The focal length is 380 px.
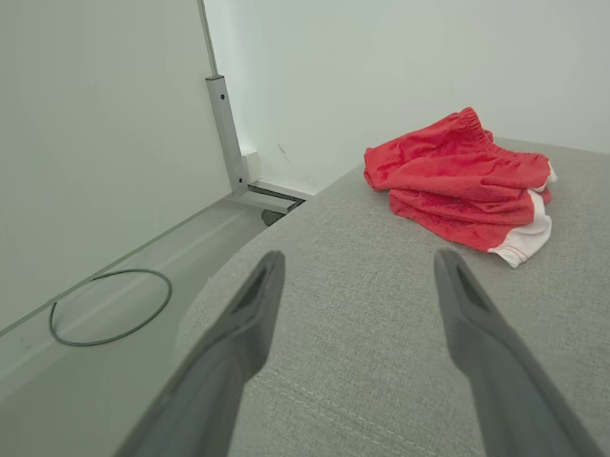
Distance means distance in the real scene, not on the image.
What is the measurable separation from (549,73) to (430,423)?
642mm

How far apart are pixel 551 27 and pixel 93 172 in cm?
85.3

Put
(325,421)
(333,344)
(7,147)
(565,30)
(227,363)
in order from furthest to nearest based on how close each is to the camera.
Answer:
(7,147), (565,30), (333,344), (325,421), (227,363)

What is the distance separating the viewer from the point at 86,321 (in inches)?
32.13

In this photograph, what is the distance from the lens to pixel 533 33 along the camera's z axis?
1.895 ft

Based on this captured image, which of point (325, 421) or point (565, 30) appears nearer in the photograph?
point (325, 421)

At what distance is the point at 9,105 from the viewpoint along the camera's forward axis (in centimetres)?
63.5

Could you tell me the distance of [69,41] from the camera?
690 mm

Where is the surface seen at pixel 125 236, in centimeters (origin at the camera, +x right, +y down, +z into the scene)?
(-37.8, 1.9, 83.9)

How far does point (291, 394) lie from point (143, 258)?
80.4cm

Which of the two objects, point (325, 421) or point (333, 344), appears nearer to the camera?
point (325, 421)

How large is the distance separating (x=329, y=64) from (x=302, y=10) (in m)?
0.121

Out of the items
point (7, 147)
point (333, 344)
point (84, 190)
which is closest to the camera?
point (333, 344)

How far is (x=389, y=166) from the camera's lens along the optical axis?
1.294ft

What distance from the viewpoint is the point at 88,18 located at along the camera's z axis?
2.324 feet

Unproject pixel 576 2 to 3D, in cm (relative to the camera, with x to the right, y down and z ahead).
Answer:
(42.0, -35.5, 52.7)

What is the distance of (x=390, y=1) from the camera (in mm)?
703

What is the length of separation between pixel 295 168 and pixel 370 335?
80.6cm

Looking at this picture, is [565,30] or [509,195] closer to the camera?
[509,195]

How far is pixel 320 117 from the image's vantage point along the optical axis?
2.966 ft

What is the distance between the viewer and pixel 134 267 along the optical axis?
925 millimetres

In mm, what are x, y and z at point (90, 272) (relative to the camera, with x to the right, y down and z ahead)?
(-425, 90, 786)

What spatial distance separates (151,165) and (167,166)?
39mm
